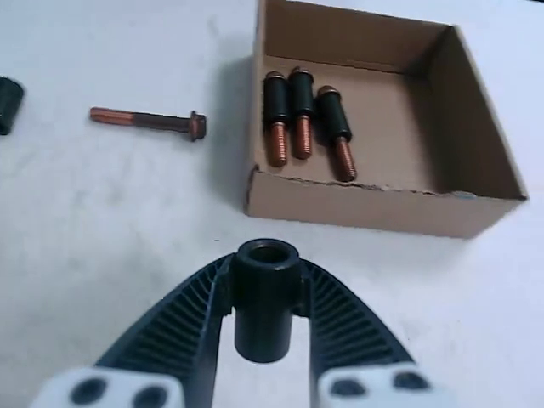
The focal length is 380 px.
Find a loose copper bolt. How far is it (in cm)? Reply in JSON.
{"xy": [148, 120], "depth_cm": 24.6}
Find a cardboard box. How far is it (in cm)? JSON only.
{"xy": [374, 204], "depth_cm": 21.2}
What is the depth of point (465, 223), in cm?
23.3
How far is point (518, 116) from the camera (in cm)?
32.3
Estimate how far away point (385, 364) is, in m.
0.084
